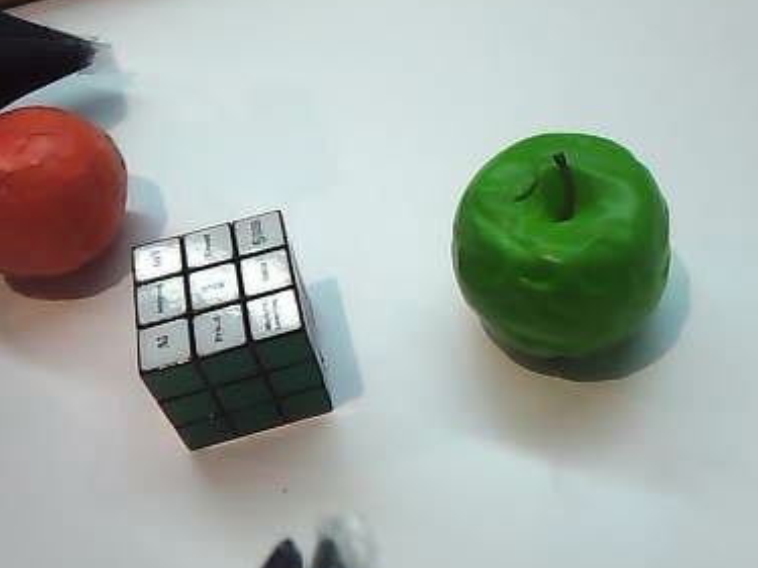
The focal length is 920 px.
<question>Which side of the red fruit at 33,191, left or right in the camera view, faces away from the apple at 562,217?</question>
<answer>left</answer>
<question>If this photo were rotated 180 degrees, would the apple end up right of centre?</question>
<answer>no</answer>
